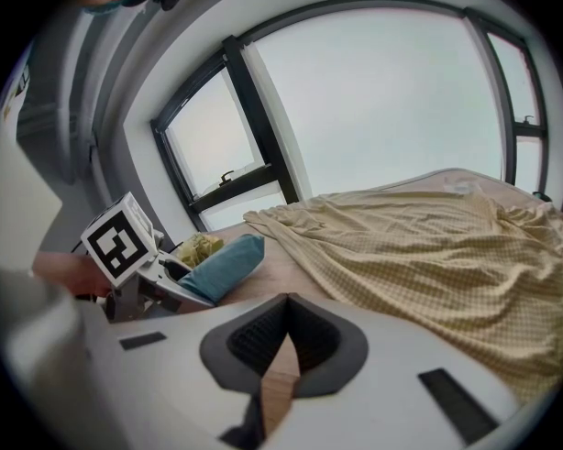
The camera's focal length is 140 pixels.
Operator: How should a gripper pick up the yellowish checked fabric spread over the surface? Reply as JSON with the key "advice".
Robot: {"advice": "Pinch a raised fold or an edge of the fabric, then lift slowly so it doesn't snag."}
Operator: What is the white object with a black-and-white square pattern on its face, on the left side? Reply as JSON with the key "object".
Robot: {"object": "cube with a fiducial marker"}
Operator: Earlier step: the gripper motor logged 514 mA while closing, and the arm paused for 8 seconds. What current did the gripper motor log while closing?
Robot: 514 mA
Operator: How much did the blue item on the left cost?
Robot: The photo doesn't show its price, so I can't tell.
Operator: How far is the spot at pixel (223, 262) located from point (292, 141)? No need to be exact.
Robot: About 747 mm apart.
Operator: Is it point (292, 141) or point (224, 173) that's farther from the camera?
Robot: My answer is point (224, 173).
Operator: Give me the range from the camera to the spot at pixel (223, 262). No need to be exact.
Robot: Roughly 201 mm.
